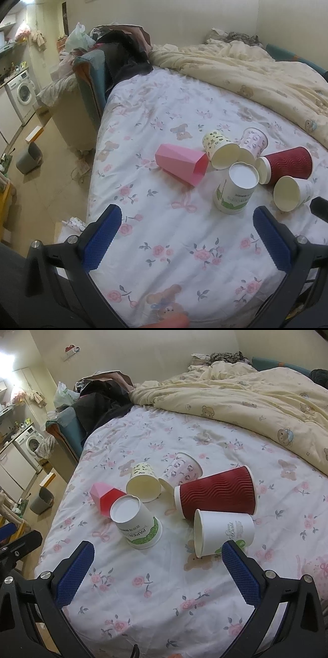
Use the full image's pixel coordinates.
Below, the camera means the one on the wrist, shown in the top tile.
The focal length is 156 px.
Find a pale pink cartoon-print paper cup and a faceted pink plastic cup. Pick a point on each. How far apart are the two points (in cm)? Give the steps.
Pale pink cartoon-print paper cup: pixel (254, 141), depth ≈ 32.1 cm
Faceted pink plastic cup: pixel (181, 163), depth ≈ 27.7 cm
Difference across the image ≈ 16.7 cm
Depth difference = 32.1 − 27.7 = 4.4 cm
Total distance = √(difference across the image² + depth difference²) = √(16.7² + 4.4²) = 17.3 cm
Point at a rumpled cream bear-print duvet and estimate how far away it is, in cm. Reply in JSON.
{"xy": [274, 83], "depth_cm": 56.0}
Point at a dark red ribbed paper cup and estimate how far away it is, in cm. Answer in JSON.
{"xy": [286, 163], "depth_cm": 27.5}
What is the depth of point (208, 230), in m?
0.244
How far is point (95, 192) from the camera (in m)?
0.259
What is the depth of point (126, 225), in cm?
22.0
